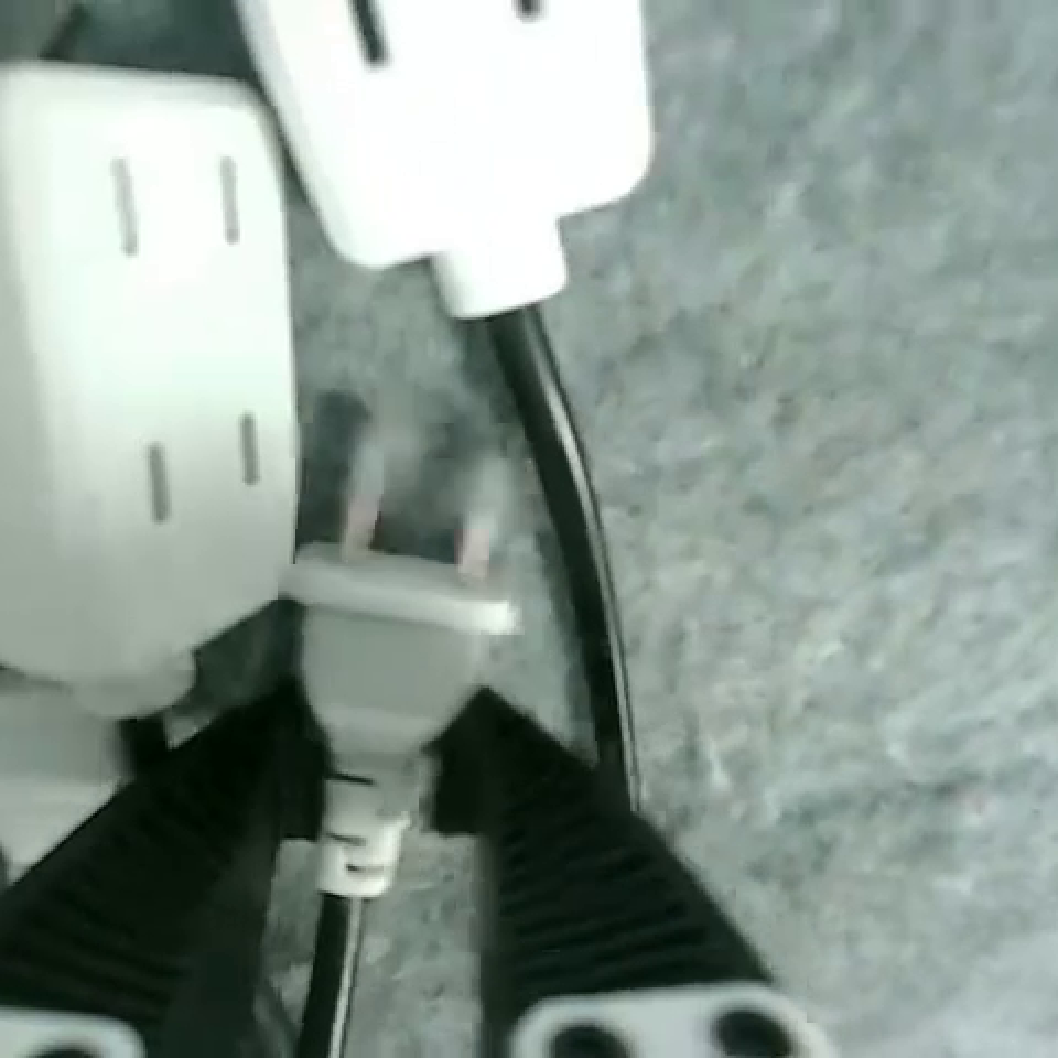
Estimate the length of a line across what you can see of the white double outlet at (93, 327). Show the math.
Physical size ≈ 4.9 cm
Endpoints: (45, 65), (156, 663)
Size in the image = √((156 − 45)² + (663 − 65)²) = 608 px
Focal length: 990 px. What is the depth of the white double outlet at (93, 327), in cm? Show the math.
Depth = focal length × physical size / size in the image = 990 × 4.9 / 608 = 8.0 cm
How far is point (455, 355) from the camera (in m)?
0.102
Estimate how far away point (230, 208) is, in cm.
8.3
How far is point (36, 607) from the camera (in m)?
0.086
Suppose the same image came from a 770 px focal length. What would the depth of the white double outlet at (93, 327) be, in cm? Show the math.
Depth = focal length × physical size / size in the image = 770 × 4.9 / 608 = 6.2 cm
